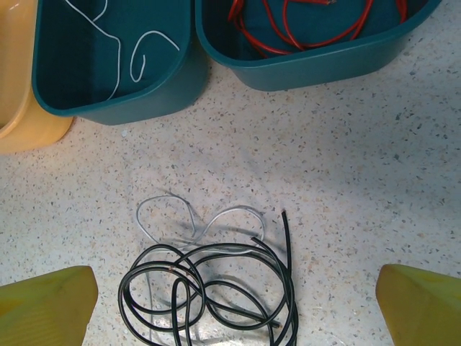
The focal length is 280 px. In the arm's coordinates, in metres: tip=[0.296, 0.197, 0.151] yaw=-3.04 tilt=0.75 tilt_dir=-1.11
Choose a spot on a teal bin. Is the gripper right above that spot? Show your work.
Teal bin: pixel (75, 59)
Spot straight below the gripper: (289, 258)
Error right in the picture ~ -0.211 m
Error up in the picture ~ 0.203 m
Picture right, in the arm's axes = (cos(yaw), sin(yaw)) = (cos(-3.04), sin(-3.04)) = (-0.995, -0.101)
Picture up, in the arm's axes = (-sin(yaw), cos(yaw)) = (0.101, -0.995)
Move = error right * picture right + error up * picture up = -0.211 * (-0.995, -0.101) + 0.203 * (0.101, -0.995) = (0.230, -0.181) m
Goal = tip + move = (0.296, 0.197) + (0.230, -0.181) = (0.526, 0.016) m
Length of the move = sqrt(0.230**2 + (-0.181)**2) = 0.293 m
Lined up (within 0.02 m)? 0.293 >= 0.02, so no
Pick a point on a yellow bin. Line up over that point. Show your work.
Yellow bin: pixel (27, 127)
Spot straight below the gripper: (289, 258)
Error right in the picture ~ -0.239 m
Error up in the picture ~ 0.121 m
Picture right, in the arm's axes = (cos(yaw), sin(yaw)) = (cos(-3.04), sin(-3.04)) = (-0.995, -0.101)
Picture up, in the arm's axes = (-sin(yaw), cos(yaw)) = (0.101, -0.995)
Move = error right * picture right + error up * picture up = -0.239 * (-0.995, -0.101) + 0.121 * (0.101, -0.995) = (0.250, -0.096) m
Goal = tip + move = (0.296, 0.197) + (0.250, -0.096) = (0.546, 0.101) m
Length of the move = sqrt(0.250**2 + (-0.096)**2) = 0.268 m
Lined up before moving (within 0.02 m)? 0.268 >= 0.02, so no
